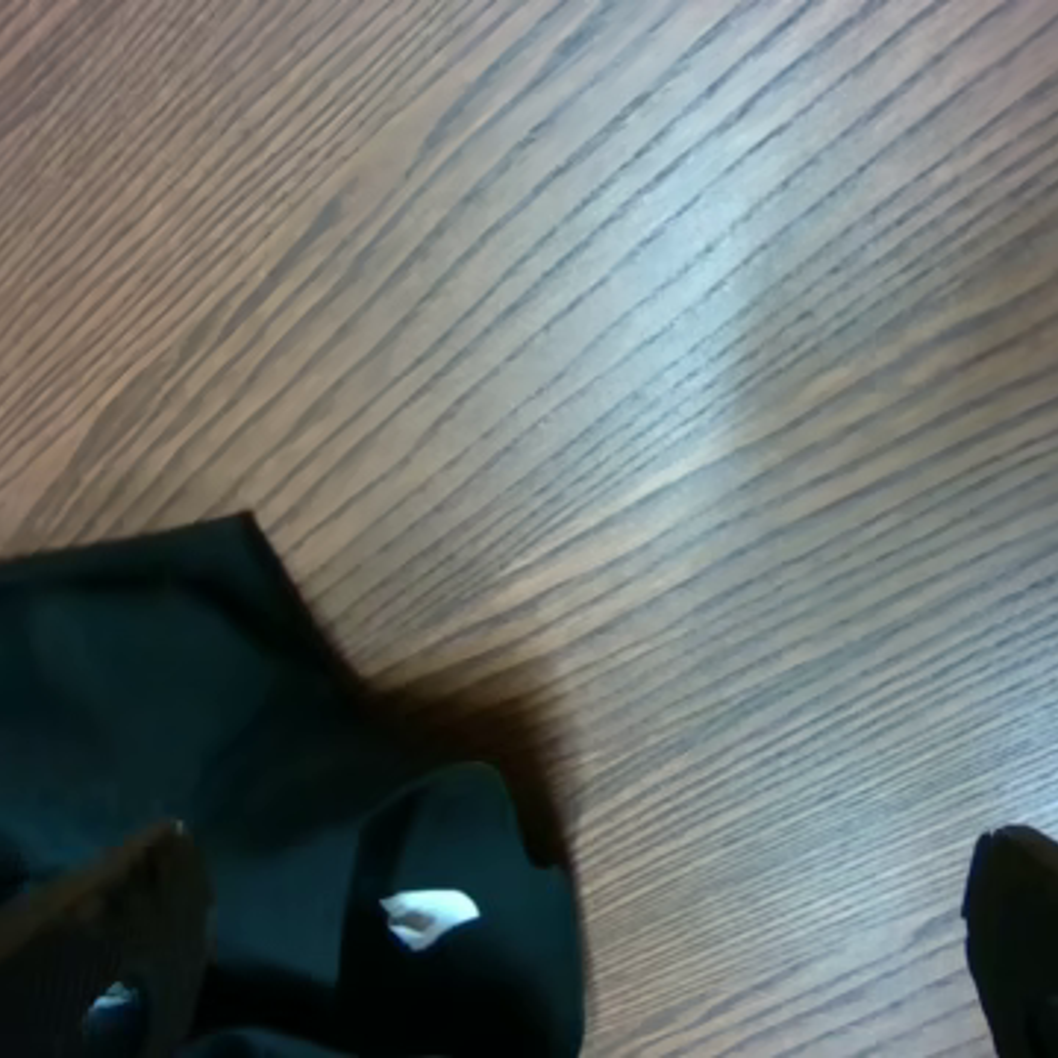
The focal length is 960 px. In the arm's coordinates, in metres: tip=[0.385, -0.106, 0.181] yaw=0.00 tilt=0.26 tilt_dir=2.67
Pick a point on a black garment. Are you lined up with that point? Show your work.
Black garment: at (95, 692)
Going straight down, the gripper lands at: (742, 449)
Error right in the image ≈ -0.199 m
Error up in the image ≈ -0.083 m
Image right, in the arm's axes = (cos(yaw), sin(yaw)) = (cos(0.00), sin(0.00)) = (1.000, 0.000)
Image up, in the arm's axes = (-sin(yaw), cos(yaw)) = (0.000, 1.000)
Move = error right × image right + error up × image up = -0.199 × (1.000, 0.000) + (-0.083) × (0.000, 1.000) = (-0.199, -0.083) m
New position = tip + move = (0.385, -0.106) + (-0.199, -0.083) = (0.186, -0.189) m
Distance to move = √((-0.199)² + (-0.083)²) = 0.216 m
Lined up (within 0.02 m)? 0.216 ≥ 0.02, so no
